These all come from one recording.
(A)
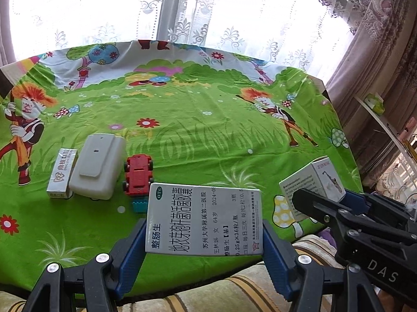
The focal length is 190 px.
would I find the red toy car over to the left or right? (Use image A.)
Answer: left
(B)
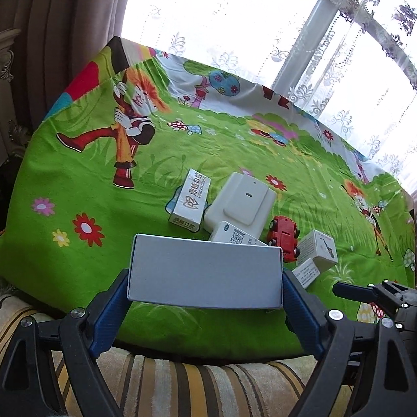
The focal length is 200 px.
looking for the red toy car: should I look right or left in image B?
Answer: right
